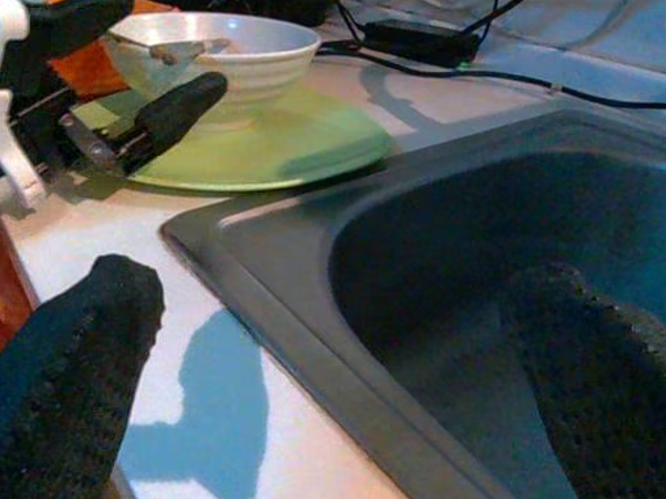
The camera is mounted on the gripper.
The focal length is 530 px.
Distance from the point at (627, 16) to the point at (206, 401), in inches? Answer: My estimate is 20.3in.
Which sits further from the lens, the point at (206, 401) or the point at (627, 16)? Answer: The farther one is the point at (627, 16).
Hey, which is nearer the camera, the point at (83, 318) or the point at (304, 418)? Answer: The point at (83, 318), it seems.
